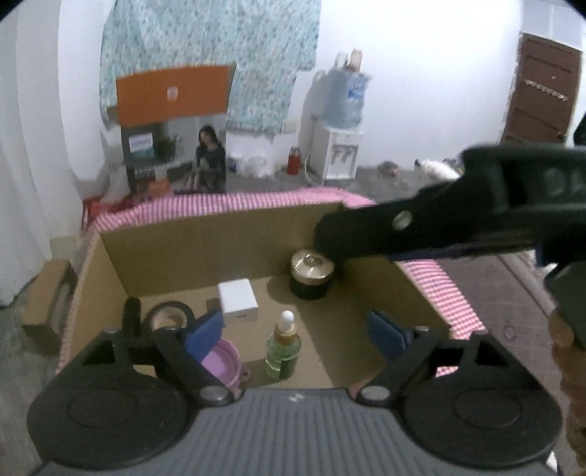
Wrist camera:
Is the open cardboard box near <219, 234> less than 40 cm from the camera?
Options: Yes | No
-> Yes
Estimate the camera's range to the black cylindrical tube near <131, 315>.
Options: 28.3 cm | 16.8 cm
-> 28.3 cm
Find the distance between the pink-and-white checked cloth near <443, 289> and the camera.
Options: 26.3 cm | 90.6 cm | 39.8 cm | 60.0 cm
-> 39.8 cm
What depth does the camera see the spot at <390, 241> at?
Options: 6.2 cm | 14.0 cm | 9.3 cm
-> 9.3 cm
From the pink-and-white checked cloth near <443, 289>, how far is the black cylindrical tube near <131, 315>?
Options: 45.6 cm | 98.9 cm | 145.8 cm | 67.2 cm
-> 45.6 cm
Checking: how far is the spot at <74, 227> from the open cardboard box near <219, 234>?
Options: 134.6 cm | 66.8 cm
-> 134.6 cm
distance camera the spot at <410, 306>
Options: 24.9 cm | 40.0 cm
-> 24.9 cm
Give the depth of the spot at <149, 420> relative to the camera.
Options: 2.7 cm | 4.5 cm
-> 4.5 cm
